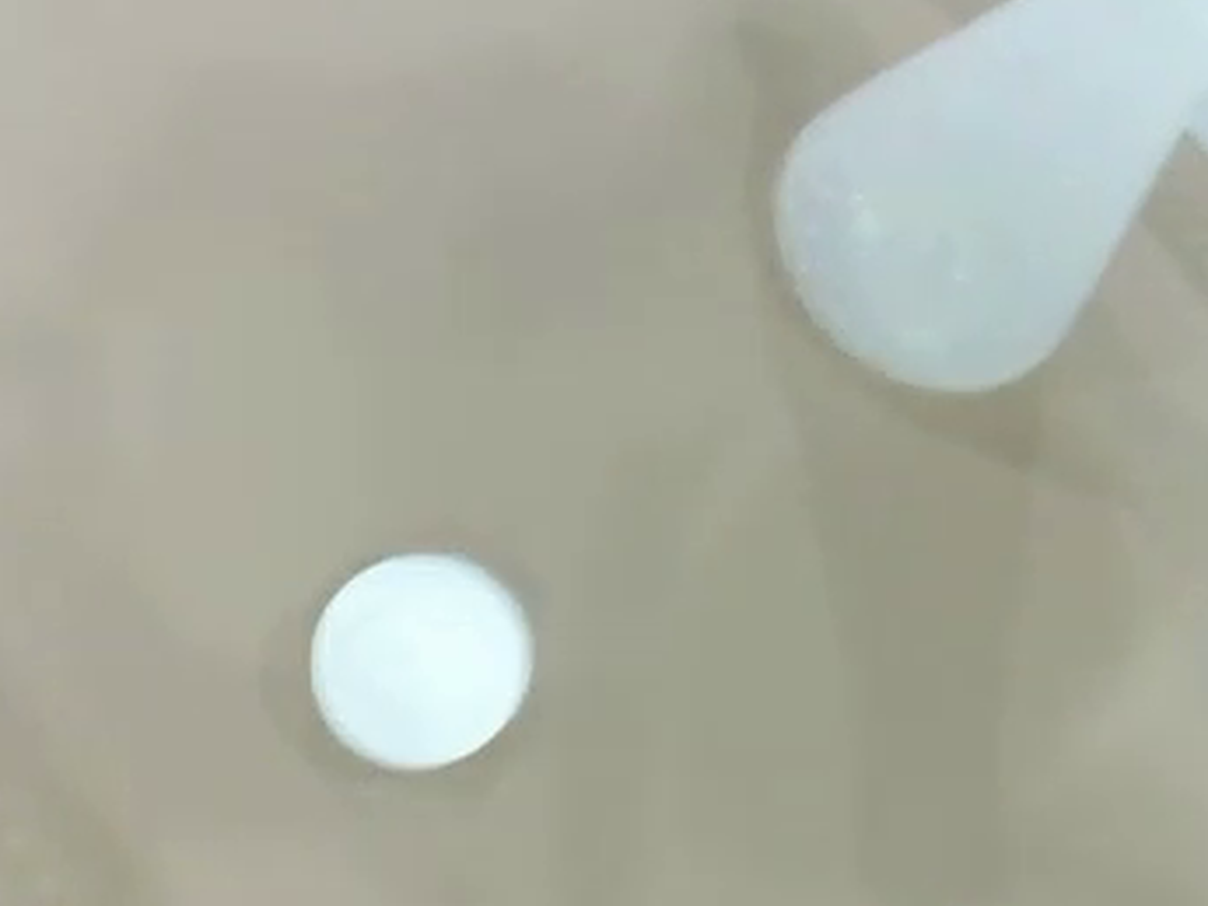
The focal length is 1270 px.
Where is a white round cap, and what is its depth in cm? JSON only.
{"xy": [421, 659], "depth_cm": 31.5}
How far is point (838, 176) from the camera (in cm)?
35.1
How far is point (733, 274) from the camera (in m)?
0.37
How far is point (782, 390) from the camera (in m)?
0.37
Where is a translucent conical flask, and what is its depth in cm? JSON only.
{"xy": [957, 204], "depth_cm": 32.3}
